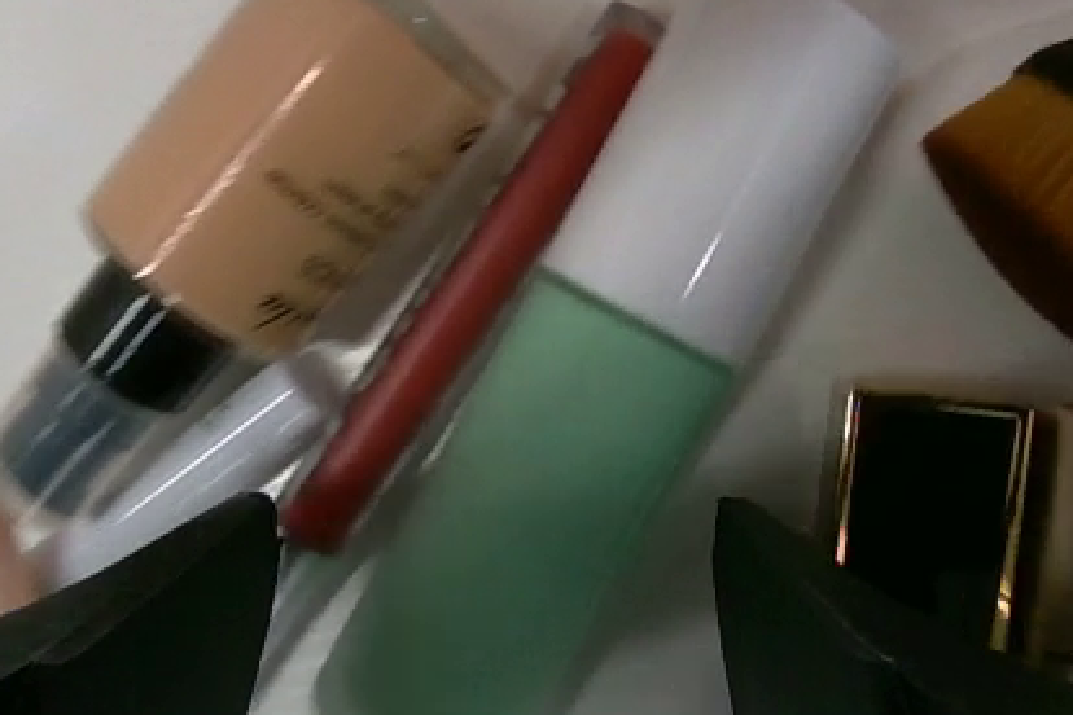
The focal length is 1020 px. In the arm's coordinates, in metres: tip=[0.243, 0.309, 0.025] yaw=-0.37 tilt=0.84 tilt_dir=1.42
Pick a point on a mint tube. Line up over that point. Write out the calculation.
Mint tube: at (574, 519)
Going straight down, the gripper lands at: (491, 524)
Offset right in the image ~ 0.015 m
Offset up in the image ~ 0.004 m
Image right, in the arm's axes = (cos(yaw), sin(yaw)) = (cos(-0.37), sin(-0.37)) = (0.932, -0.362)
Image up, in the arm's axes = (-sin(yaw), cos(yaw)) = (0.362, 0.932)
Move = offset right * image right + offset up * image up = 0.015 * (0.932, -0.362) + 0.004 * (0.362, 0.932) = (0.015, -0.002) m
Goal = tip + move = (0.243, 0.309) + (0.015, -0.002) = (0.258, 0.307) m
Length of the move = sqrt(0.015**2 + (-0.002)**2) = 0.015 m
Already lined up (within 0.02 m)? 0.015 < 0.02, so yes
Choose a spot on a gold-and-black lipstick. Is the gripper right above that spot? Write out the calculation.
Gold-and-black lipstick: at (988, 506)
Going straight down, the gripper lands at: (491, 524)
Offset right in the image ~ 0.066 m
Offset up in the image ~ 0.006 m
Image right, in the arm's axes = (cos(yaw), sin(yaw)) = (cos(-0.37), sin(-0.37)) = (0.932, -0.362)
Image up, in the arm's axes = (-sin(yaw), cos(yaw)) = (0.362, 0.932)
Move = offset right * image right + offset up * image up = 0.066 * (0.932, -0.362) + 0.006 * (0.362, 0.932) = (0.064, -0.018) m
Goal = tip + move = (0.243, 0.309) + (0.064, -0.018) = (0.307, 0.291) m
Length of the move = sqrt(0.064**2 + (-0.018)**2) = 0.066 m
Lined up (within 0.02 m)? 0.066 >= 0.02, so no
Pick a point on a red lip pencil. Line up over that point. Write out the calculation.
Red lip pencil: at (470, 288)
Going straight down, the gripper lands at: (491, 524)
Offset right in the image ~ -0.005 m
Offset up in the image ~ 0.035 m
Image right, in the arm's axes = (cos(yaw), sin(yaw)) = (cos(-0.37), sin(-0.37)) = (0.932, -0.362)
Image up, in the arm's axes = (-sin(yaw), cos(yaw)) = (0.362, 0.932)
Move = offset right * image right + offset up * image up = -0.005 * (0.932, -0.362) + 0.035 * (0.362, 0.932) = (0.008, 0.034) m
Goal = tip + move = (0.243, 0.309) + (0.008, 0.034) = (0.251, 0.343) m
Length of the move = sqrt(0.008**2 + 0.034**2) = 0.035 m
Already lined up (within 0.02 m)? 0.035 >= 0.02, so no
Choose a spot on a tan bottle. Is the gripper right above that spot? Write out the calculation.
Tan bottle: at (263, 133)
Going straight down, the gripper lands at: (491, 524)
Offset right in the image ~ -0.025 m
Offset up in the image ~ 0.054 m
Image right, in the arm's axes = (cos(yaw), sin(yaw)) = (cos(-0.37), sin(-0.37)) = (0.932, -0.362)
Image up, in the arm's axes = (-sin(yaw), cos(yaw)) = (0.362, 0.932)
Move = offset right * image right + offset up * image up = -0.025 * (0.932, -0.362) + 0.054 * (0.362, 0.932) = (-0.004, 0.059) m
Goal = tip + move = (0.243, 0.309) + (-0.004, 0.059) = (0.239, 0.368) m
Length of the move = sqrt((-0.004)**2 + 0.059**2) = 0.059 m
Lined up (within 0.02 m)? 0.059 >= 0.02, so no
